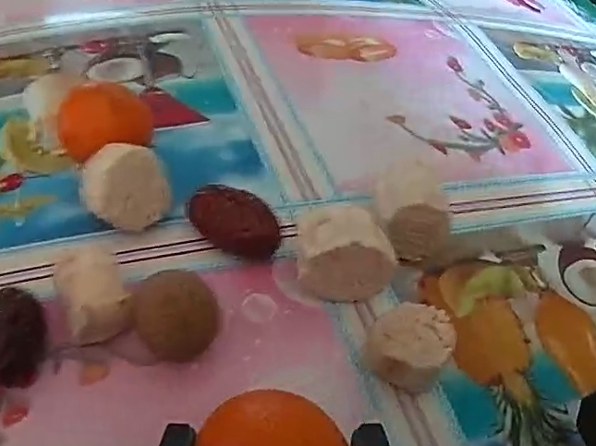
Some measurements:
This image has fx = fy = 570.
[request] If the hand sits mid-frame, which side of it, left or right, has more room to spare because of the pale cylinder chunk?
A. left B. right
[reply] B. right
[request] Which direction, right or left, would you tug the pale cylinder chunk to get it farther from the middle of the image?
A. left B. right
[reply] A. left
